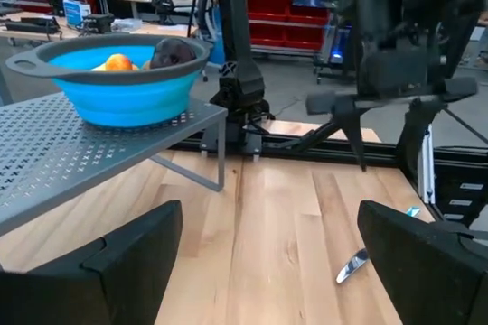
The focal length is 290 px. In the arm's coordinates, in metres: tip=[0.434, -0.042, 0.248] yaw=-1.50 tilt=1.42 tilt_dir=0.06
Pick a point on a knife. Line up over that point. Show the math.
Knife: at (359, 258)
Where the gripper would land: below the picture
Error right in the picture ≈ 0.165 m
Error up in the picture ≈ 0.205 m
Picture right, in the arm's axes = (cos(yaw), sin(yaw)) = (cos(-1.50), sin(-1.50)) = (0.071, -0.997)
Picture up, in the arm's axes = (-sin(yaw), cos(yaw)) = (0.997, 0.071)
Move = error right × picture right + error up × picture up = 0.165 × (0.071, -0.997) + 0.205 × (0.997, 0.071) = (0.216, -0.150) m
Target = tip + move = (0.434, -0.042) + (0.216, -0.150) = (0.650, -0.192) m
Length of the move = √(0.216² + (-0.150)²) = 0.263 m
Lined up to begin with (within 0.02 m)? 0.263 ≥ 0.02, so no
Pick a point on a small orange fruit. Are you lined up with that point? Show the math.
Small orange fruit: at (118, 63)
Where the gripper would land: below the picture
Error right in the picture ≈ -0.162 m
Error up in the picture ≈ 0.272 m
Picture right, in the arm's axes = (cos(yaw), sin(yaw)) = (cos(-1.50), sin(-1.50)) = (0.071, -0.997)
Picture up, in the arm's axes = (-sin(yaw), cos(yaw)) = (0.997, 0.071)
Move = error right × picture right + error up × picture up = -0.162 × (0.071, -0.997) + 0.272 × (0.997, 0.071) = (0.260, 0.181) m
Target = tip + move = (0.434, -0.042) + (0.260, 0.181) = (0.694, 0.139) m
Length of the move = √(0.260² + 0.181²) = 0.317 m
Lined up (within 0.02 m)? 0.317 ≥ 0.02, so no
